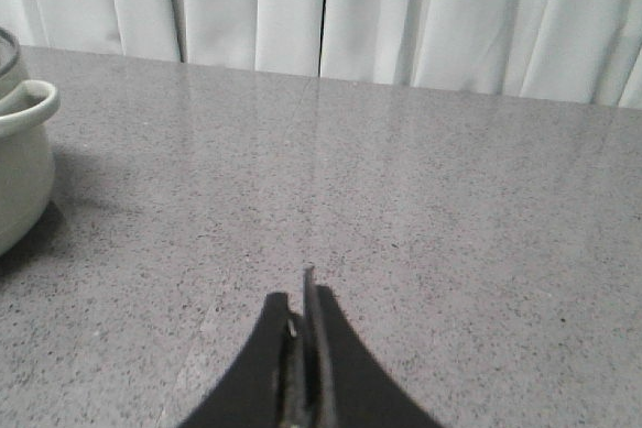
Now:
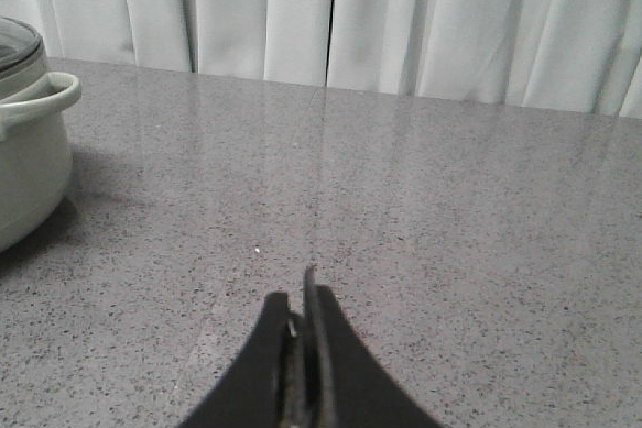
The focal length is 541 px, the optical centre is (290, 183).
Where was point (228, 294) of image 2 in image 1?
[217, 309]
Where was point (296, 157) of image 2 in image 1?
[288, 156]
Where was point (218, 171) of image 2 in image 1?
[208, 172]
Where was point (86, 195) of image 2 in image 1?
[71, 202]
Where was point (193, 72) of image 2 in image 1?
[182, 62]
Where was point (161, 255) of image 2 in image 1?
[148, 268]
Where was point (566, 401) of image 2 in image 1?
[562, 421]
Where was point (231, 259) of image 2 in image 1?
[221, 270]
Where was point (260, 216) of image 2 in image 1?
[251, 221]
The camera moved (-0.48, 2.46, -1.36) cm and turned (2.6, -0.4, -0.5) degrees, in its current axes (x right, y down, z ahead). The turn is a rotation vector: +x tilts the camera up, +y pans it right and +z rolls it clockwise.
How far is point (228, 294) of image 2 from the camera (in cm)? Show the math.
Match in image 1: (217, 309)
Lens distortion: small
Without the rotation = (217, 309) rotated by (-2.6, 0.4, 0.5) degrees = (219, 334)
Parallax in y = 334 - 294 = 40 px
Pixels from centre = 334 - 183 = 151 px
Depth = (focal length * move down - pixels from centre * move ahead) / parallax = (541 * 2.46 - 151 * (-1.36)) / 40 = (1330.86 - (-205.36)) / 40 = 1536.22 / 40 = 38.4 cm
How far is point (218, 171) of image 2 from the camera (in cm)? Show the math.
Match in image 1: (208, 172)
Lens distortion: small
Without the rotation = (208, 172) rotated by (-2.6, 0.4, 0.5) degrees = (212, 196)
Parallax in y = 196 - 171 = 25 px
Pixels from centre = 196 - 183 = 13 px
Depth = (focal length * move down - pixels from centre * move ahead) / parallax = (541 * 2.46 - 13 * (-1.36)) / 25 = (1330.86 - (-17.68)) / 25 = 1348.54 / 25 = 53.9 cm
